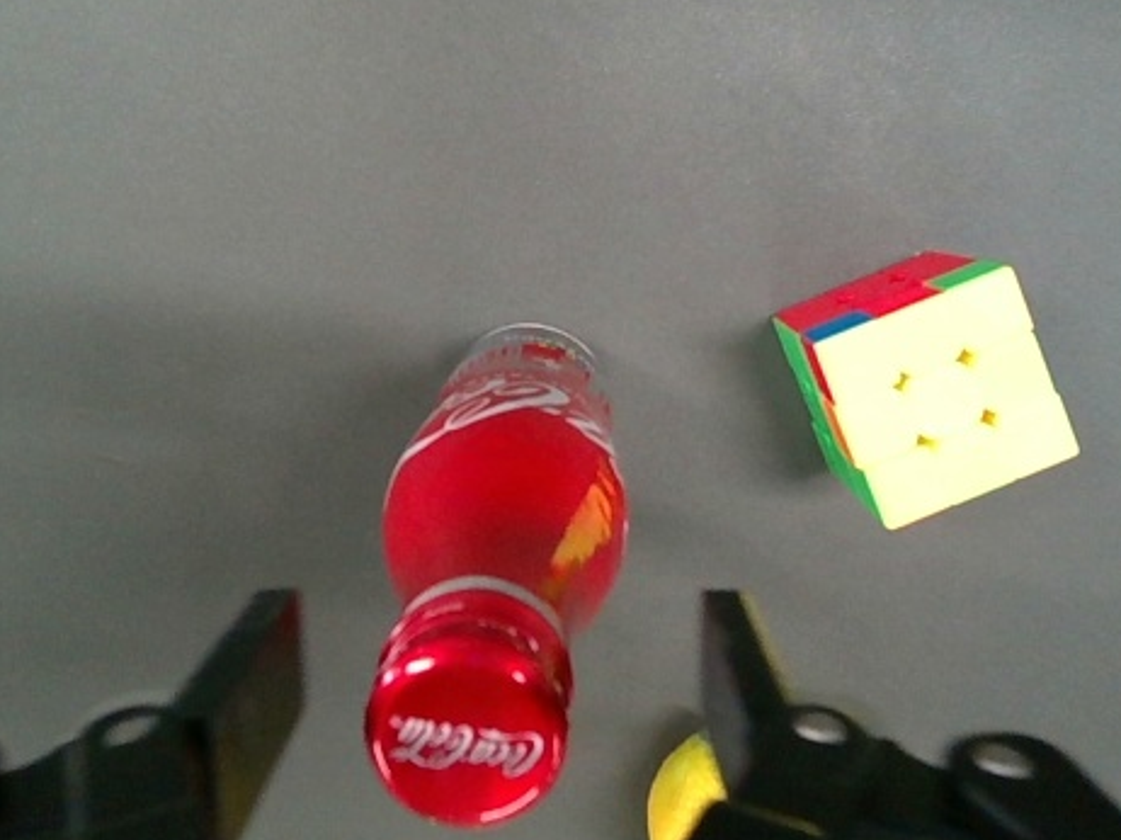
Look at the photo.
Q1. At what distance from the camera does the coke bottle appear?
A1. 165 mm.

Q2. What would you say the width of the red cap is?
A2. 26 mm.

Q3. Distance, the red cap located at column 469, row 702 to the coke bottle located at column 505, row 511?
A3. 45 mm.

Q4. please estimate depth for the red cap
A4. 123 mm.

